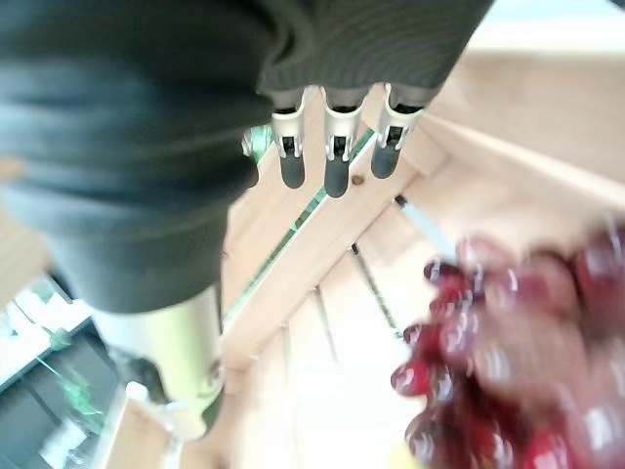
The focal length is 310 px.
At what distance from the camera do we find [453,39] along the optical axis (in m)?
0.065

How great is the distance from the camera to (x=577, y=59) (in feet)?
0.272

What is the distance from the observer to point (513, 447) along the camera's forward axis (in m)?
0.096

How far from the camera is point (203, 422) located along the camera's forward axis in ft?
0.332

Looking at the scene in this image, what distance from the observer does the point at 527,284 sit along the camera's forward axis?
10.1 cm

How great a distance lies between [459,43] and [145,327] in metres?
0.096

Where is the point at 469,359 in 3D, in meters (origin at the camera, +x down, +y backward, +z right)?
(0.038, -0.107, 0.059)

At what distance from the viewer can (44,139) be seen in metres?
0.044

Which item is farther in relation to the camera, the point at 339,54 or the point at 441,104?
the point at 441,104

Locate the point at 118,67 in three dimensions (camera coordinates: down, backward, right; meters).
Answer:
(-0.024, -0.040, -0.023)

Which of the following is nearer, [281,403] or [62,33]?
[62,33]

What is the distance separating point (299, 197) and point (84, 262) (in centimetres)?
27.0

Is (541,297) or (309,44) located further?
(541,297)

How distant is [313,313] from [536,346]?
0.270 metres

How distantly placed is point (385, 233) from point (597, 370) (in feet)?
0.761

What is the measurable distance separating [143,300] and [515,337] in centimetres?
10.8

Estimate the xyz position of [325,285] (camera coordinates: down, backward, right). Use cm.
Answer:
(4.3, -35.9, 3.3)

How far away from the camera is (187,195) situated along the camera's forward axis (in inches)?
2.22

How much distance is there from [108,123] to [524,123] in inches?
6.19

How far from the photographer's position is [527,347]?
94 mm

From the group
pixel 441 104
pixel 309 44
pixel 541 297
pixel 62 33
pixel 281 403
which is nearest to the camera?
pixel 62 33

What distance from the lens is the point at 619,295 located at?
8.7cm

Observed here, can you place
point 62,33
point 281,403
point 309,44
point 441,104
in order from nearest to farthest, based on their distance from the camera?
point 62,33 < point 309,44 < point 441,104 < point 281,403
